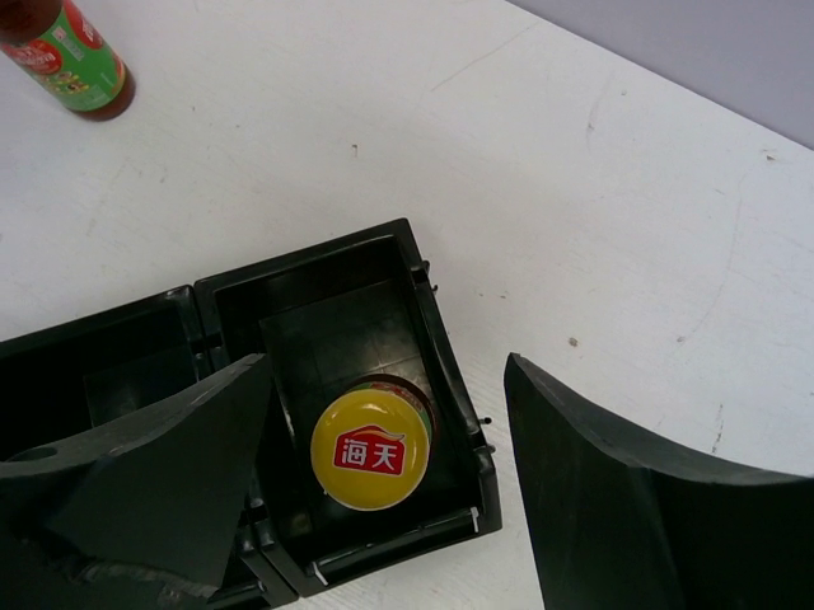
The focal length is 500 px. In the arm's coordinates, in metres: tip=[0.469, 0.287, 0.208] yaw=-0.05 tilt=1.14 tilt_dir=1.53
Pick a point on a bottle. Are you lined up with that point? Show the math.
Bottle: at (46, 34)
Where the gripper would land if lowered vertically: (399, 408)
Error right in the image ≈ -0.211 m
Error up in the image ≈ 0.209 m
Image right, in the arm's axes = (cos(yaw), sin(yaw)) = (cos(-0.05), sin(-0.05)) = (0.999, -0.050)
Image up, in the arm's axes = (-sin(yaw), cos(yaw)) = (0.050, 0.999)
Move = error right * image right + error up * image up = -0.211 * (0.999, -0.050) + 0.209 * (0.050, 0.999) = (-0.200, 0.219) m
New position = tip + move = (0.469, 0.287) + (-0.200, 0.219) = (0.269, 0.506) m
Distance to move = sqrt((-0.200)^2 + 0.219^2) = 0.297 m
Lined up (within 0.02 m)? 0.297 >= 0.02, so no
